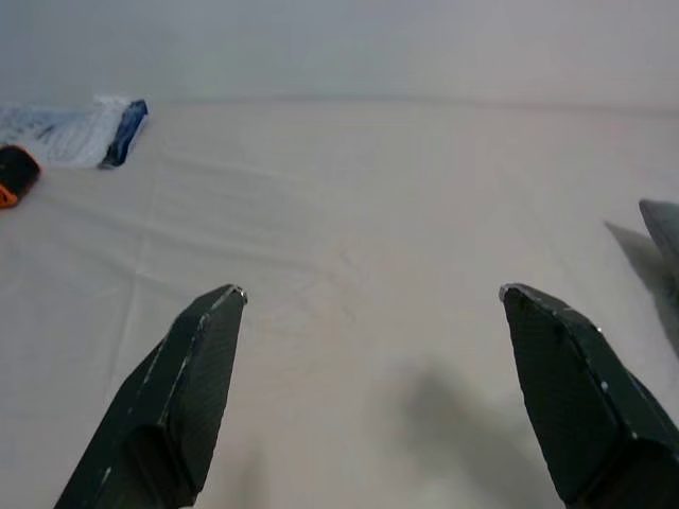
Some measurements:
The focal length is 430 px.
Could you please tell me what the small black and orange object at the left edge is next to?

The white and blue cloth-like item

Are the camera and the spot seen at (662, 228) less than 200 mm apart? True or false?

false

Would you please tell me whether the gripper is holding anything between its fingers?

No, there is nothing held between the gripper's fingers.

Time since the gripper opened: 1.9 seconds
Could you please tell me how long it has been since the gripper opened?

It has been 1.9 seconds since the gripper opened.

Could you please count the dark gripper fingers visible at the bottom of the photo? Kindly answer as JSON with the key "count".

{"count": 2}

